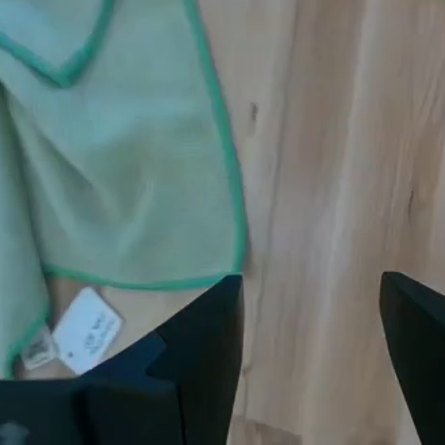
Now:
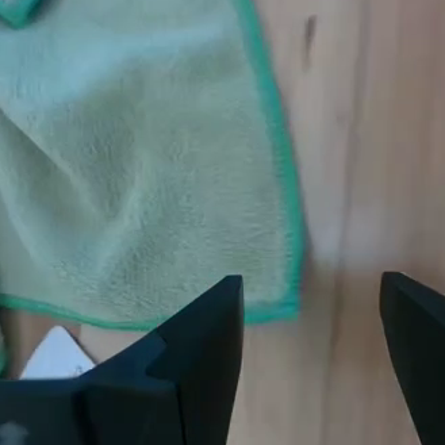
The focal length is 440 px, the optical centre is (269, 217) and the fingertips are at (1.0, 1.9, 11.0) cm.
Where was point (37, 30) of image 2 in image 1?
[75, 90]
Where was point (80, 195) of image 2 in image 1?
[106, 203]
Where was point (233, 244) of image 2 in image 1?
[204, 238]
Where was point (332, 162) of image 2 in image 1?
[264, 194]
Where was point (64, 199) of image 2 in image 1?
[95, 206]
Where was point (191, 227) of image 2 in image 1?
[179, 227]
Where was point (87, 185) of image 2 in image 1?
[111, 197]
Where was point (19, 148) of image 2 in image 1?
[63, 169]
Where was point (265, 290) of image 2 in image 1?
[223, 266]
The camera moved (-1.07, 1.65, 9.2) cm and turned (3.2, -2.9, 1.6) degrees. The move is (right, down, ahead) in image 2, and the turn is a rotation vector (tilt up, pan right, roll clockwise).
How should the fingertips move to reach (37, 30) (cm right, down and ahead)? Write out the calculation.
Same point in image 1: (75, 90)
Lens distortion: small
With the camera's turn undone = (75, 90) rotated by (-3.2, 2.9, -1.6) degrees = (101, 123)
Disparity in y = 123 - 30 = 93 px
Pixels from centre = 123 - 217 = -94 px
Depth = (focal length * move down - pixels from centre * move ahead) / disparity = (440 * 1.65 - (-94) * 9.2) / 93 = (726 - (-864.8)) / 93 = 1590.8 / 93 = 17.1 cm
Right of the camera ≈ -9.1 cm
Down from the camera ≈ -7.4 cm
Offset = (right, down, depth) - fingertips = (-9.1, -7.4, 17.1) - (1.0, 1.9, 11.0) = (-10.1, -9.3, 6.1) cm
If I closed now, would that point be between the fingertips? no
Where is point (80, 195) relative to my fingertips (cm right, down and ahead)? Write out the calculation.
Same point in image 1: (106, 203)
Lens distortion: small
With the camera's turn undone = (106, 203) rotated by (-3.2, 2.9, -1.6) degrees = (131, 232)
Disparity in x = 131 - 80 = 51 px
Pixels from centre = 131 - 269 = -138 px
Depth = (focal length * move right - pixels from centre * move ahead) / disparity = (440 * (-1.07) - (-138) * 9.2) / 51 = (-470.8 - (-1269.6)) / 51 = 798.8 / 51 = 15.7 cm
Right of the camera = (x - centre x) * depth / focal length = (80 - 269) * 15.7 / 440 = -6.7 cm
Down from the camera = (y - centre y) * depth / focal length = (195 - 217) * 15.7 / 440 = -0.8 cm
Offset = (right, down, depth) - fingertips = (-6.7, -0.8, 15.7) - (1.0, 1.9, 11.0) = (-7.7, -2.7, 4.7) cm
If I closed now, would that point be between the fingertips? no
